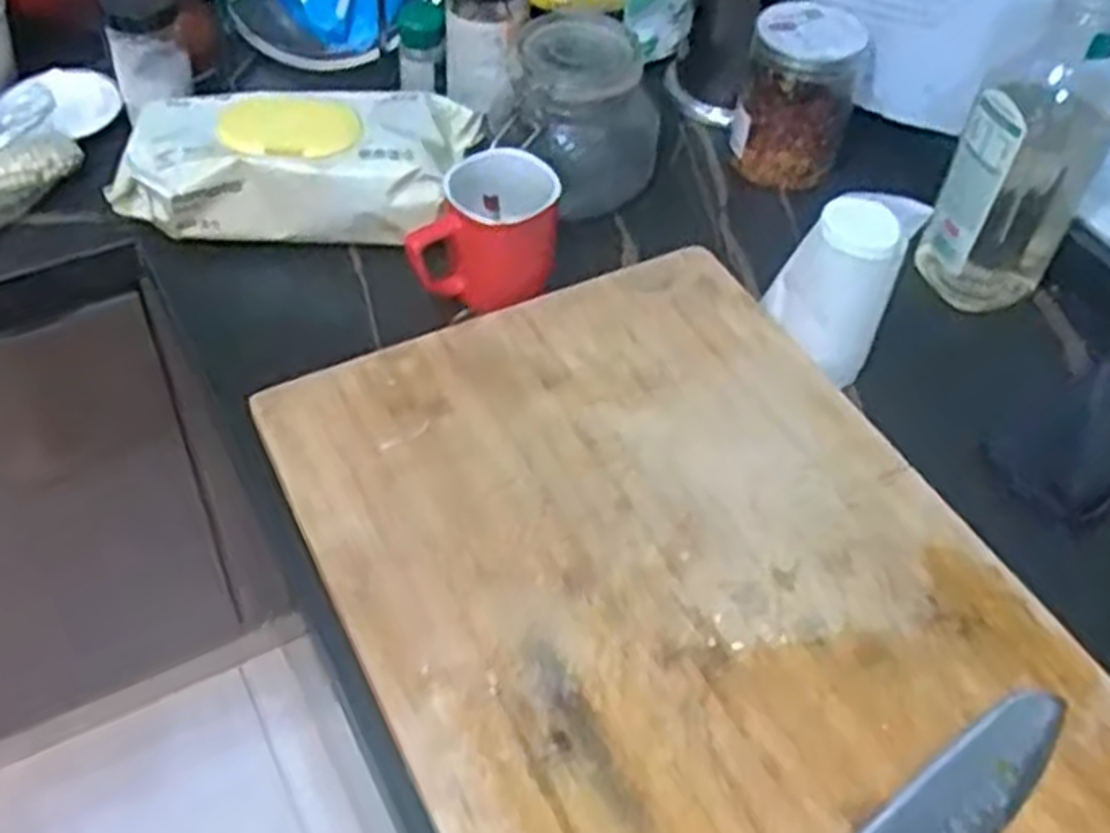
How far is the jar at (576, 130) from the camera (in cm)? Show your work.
Edges: (581, 11), (581, 222)
Physical span ≈ 15.3 cm
Apparent span = 222 - 11 = 211 px
Focal length ≈ 1100 px
Distance = focal length * physical span / apparent span = 1100 * 15.3 / 211 = 79.8 cm
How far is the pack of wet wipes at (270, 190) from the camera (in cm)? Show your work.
Edges: (120, 158), (463, 158)
Physical span ≈ 24.6 cm
Apparent span = 463 - 120 = 343 px
Distance = focal length * physical span / apparent span = 1100 * 24.6 / 343 = 78.9 cm
